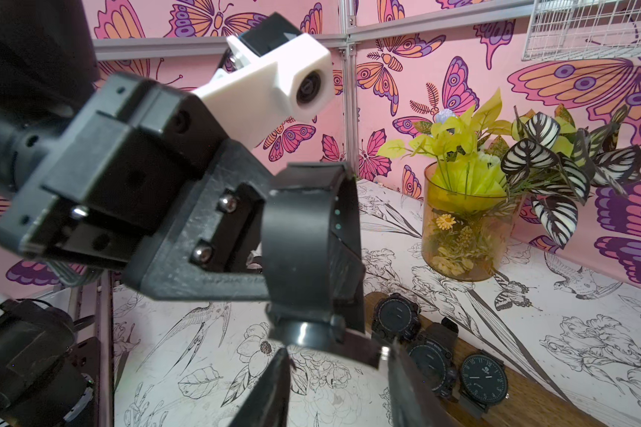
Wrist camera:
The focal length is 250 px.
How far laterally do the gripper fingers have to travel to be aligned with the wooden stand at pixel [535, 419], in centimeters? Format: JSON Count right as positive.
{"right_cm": 16.6}
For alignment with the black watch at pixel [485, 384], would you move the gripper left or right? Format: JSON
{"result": "right"}
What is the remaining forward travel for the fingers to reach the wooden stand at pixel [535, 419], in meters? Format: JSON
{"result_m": 0.059}
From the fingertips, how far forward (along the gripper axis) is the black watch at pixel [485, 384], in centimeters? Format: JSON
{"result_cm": 8.3}
